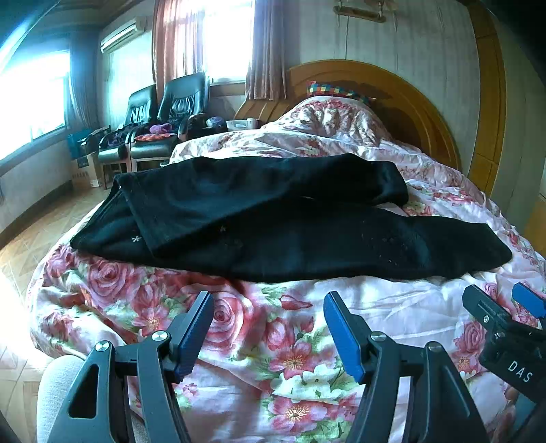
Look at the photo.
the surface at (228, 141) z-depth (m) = 0.654
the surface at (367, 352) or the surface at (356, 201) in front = surface at (367, 352)
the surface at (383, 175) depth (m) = 0.457
